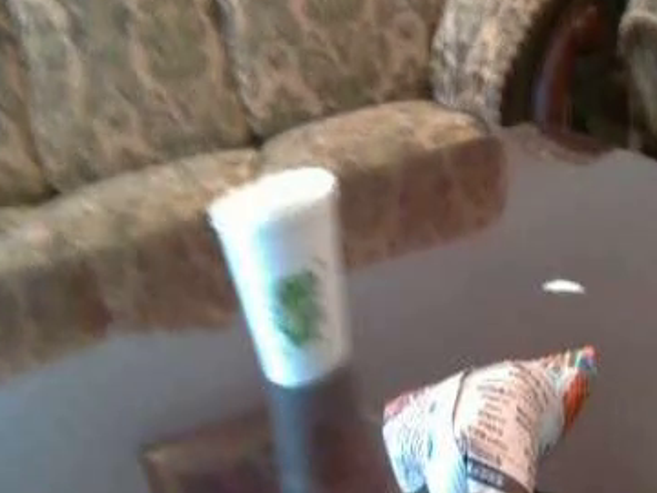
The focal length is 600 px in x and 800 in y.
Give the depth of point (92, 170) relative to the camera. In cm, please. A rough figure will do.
About 170 cm
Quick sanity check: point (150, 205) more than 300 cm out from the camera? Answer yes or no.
No
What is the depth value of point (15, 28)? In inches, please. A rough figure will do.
About 68 in
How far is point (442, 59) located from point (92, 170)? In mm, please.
About 947 mm
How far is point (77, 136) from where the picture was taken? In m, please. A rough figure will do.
About 1.71 m
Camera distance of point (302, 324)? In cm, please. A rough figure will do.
About 38 cm
